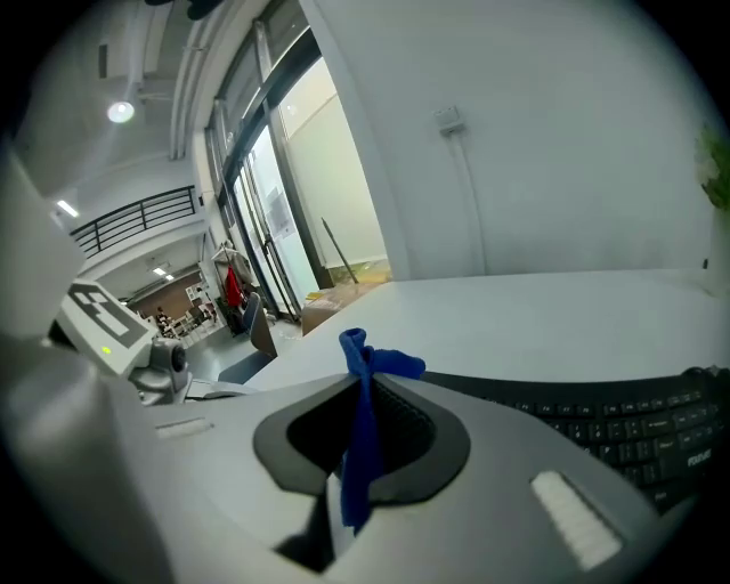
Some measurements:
Prompt: Could you check which is nearer to the camera, the surface at 236,338 or the surface at 254,220? Format: JSON
Response: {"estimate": "surface at 254,220"}

Prompt: Depth to the surface at 221,292, please. Measure in meters. Format: JSON
Response: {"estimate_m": 2.24}

Prompt: In this picture, how far from the camera is the surface at 489,310, in meters? Format: JSON
Response: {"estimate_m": 0.29}

Prompt: distance from camera to the surface at 339,261, in meters? Format: JSON
Response: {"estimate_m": 1.42}

Prompt: What's the distance from my viewpoint to the surface at 266,297, in meters? Format: JSON
Response: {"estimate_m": 2.55}

Prompt: 5 meters — is the surface at 282,321 closer than that to the camera? Format: JSON
Response: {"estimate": true}

